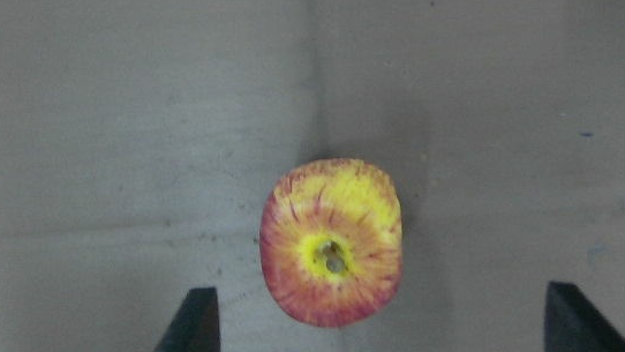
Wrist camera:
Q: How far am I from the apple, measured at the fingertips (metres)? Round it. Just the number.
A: 0.06
